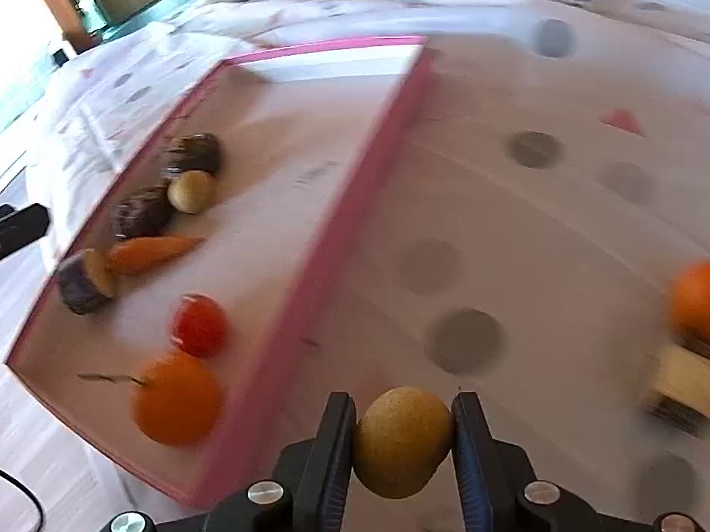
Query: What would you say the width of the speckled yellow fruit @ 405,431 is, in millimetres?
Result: Looks like 22 mm.
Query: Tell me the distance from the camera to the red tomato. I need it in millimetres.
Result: 190 mm or so.
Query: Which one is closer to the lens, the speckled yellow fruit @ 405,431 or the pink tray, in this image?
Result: Closer: the speckled yellow fruit
